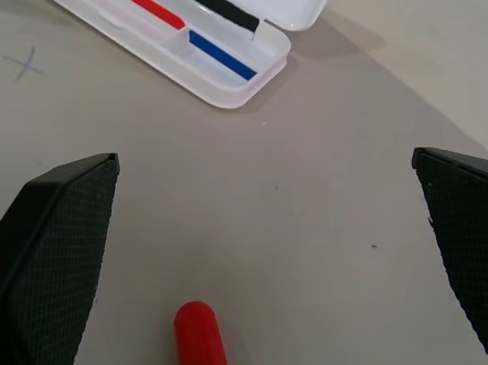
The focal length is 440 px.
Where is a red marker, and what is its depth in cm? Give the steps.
Position in the image: (200, 347)
Edges: (178, 353), (222, 348)
Span in the image = sqrt((222 - 178)**2 + (353 - 348)**2) = 44 px
True span ~ 1.6 cm
Depth = focal length * true span / span in the image = 440 * 1.6 / 44 = 16.0 cm
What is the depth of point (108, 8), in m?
0.29
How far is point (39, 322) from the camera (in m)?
0.06
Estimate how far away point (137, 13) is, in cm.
29.5
